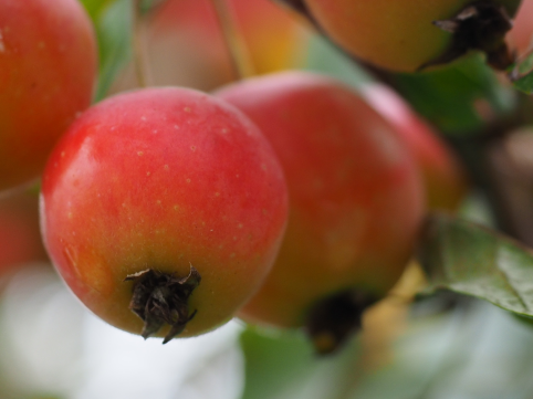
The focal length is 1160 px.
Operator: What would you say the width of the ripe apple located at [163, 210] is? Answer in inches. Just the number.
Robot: 1.0
